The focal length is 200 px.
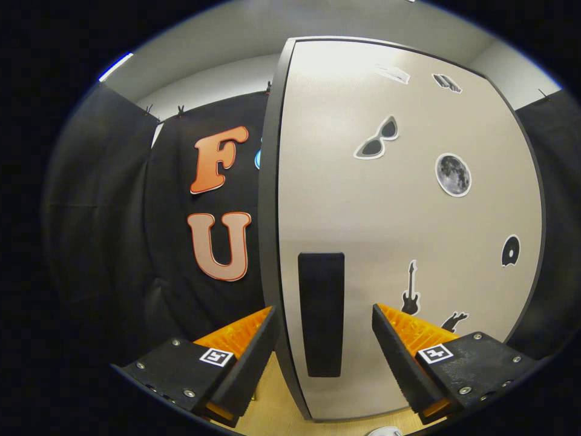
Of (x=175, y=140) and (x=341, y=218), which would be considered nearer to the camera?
(x=341, y=218)

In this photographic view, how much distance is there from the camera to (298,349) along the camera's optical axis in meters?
0.148

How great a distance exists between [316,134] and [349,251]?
117mm

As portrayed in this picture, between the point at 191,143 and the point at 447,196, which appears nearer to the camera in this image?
the point at 447,196

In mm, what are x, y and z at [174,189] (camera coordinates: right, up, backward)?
(-535, 151, -785)

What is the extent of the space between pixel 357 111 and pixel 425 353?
212 mm

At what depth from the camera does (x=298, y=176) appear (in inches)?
6.21

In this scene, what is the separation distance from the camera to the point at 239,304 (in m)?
0.689

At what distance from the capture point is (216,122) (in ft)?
2.633

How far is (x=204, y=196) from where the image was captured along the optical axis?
2.459ft

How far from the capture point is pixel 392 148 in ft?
0.477

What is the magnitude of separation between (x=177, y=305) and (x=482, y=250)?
1.020 metres

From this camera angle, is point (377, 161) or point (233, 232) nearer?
point (377, 161)

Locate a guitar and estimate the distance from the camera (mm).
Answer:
(409,295), 137 mm

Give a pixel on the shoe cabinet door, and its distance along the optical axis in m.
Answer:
(405, 229), 0.142 m

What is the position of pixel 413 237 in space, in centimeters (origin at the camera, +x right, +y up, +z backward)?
(10.0, -1.8, -14.0)

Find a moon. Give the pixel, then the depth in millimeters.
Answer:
[452,175], 135 millimeters

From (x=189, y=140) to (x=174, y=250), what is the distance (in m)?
0.588

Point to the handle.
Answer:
(321, 314)

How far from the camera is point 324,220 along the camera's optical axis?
153 mm

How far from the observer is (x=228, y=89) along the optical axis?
849mm
